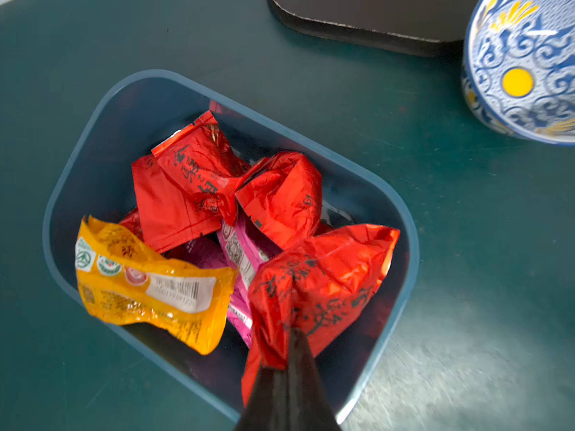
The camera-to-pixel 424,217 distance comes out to 19.9 centimetres.
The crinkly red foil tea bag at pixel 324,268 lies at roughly 9.6 centimetres from the camera.
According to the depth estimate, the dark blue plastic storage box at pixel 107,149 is 18.4 centimetres from the camera.
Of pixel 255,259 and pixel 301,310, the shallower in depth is pixel 301,310.
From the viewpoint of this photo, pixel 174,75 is 16.9 centimetres away.
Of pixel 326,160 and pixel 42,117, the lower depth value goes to pixel 326,160.
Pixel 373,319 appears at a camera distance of 15.2 centimetres.
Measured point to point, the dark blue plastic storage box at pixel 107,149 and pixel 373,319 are 22.3 centimetres apart.
